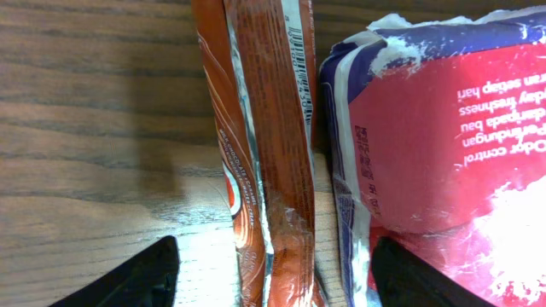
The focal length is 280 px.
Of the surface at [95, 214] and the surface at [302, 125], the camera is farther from the surface at [95, 214].
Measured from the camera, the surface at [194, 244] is 0.12 meters away.
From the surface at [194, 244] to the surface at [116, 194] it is 0.04 meters.
